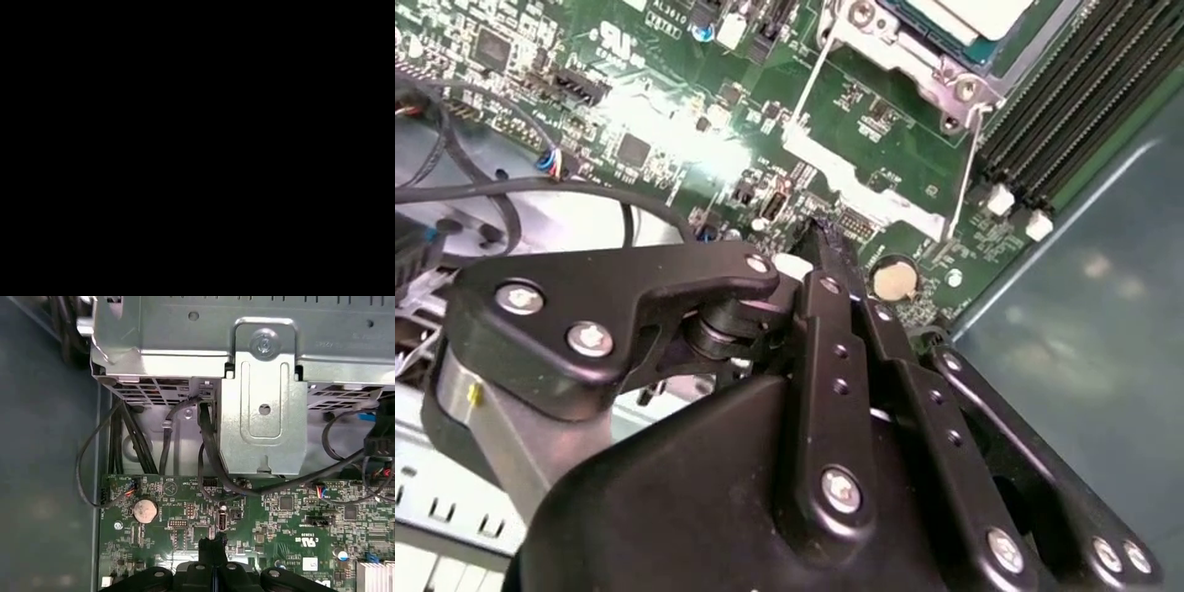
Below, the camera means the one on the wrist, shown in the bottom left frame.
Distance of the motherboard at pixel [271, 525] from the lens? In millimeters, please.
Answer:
Its depth is about 216 mm.
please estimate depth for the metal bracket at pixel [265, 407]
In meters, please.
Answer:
Roughly 0.136 m from the viewpoint.
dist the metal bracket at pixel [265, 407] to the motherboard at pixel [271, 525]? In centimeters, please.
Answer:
Best guess: 12.5 cm.
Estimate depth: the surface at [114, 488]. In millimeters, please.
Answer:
Maybe 214 mm.
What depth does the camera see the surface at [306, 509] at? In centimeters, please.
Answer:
The surface at [306, 509] sits about 21.7 cm away.
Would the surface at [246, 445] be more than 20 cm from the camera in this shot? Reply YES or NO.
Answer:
NO
